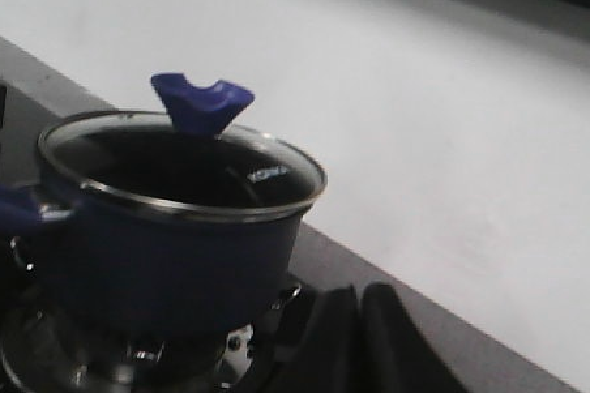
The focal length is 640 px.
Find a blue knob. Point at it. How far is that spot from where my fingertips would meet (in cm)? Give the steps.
Where the fingertips would meet: pixel (369, 333), depth ≈ 11.7 cm
Blue knob: pixel (201, 103), depth ≈ 38.5 cm
Ahead = object depth - fingertip depth = 38.5 - 11.7 = 26.8 cm
Right of the fingertips ≈ -9.9 cm
Down from the fingertips ≈ -6.6 cm
Straight-line distance = sqrt(ahead^2 + right^2 + down^2) = sqrt(26.8^2 + (-9.9)^2 + (-6.6)^2) = 29.3 cm
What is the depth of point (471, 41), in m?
0.56
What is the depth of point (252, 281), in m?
0.38
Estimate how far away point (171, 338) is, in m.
0.37
